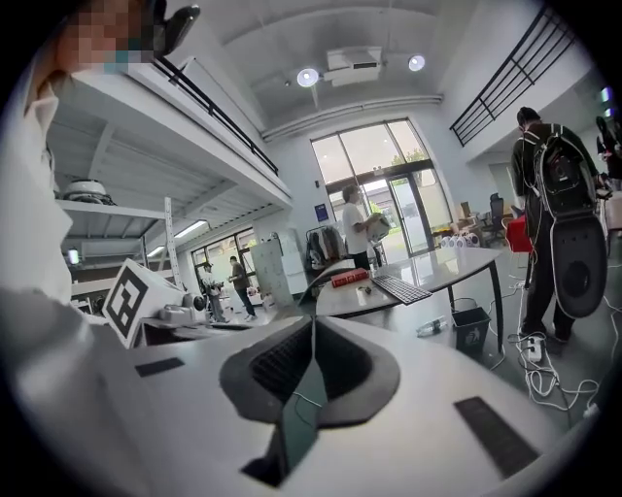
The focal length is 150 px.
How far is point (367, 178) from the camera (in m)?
3.929
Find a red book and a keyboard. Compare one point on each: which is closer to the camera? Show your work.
Red book: pixel (355, 275), depth ≈ 101.1 cm
Keyboard: pixel (402, 290), depth ≈ 58.7 cm
Compare the depths: 58.7 < 101.1
Closer: keyboard
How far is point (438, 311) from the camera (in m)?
0.369
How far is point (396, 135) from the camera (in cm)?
381.2
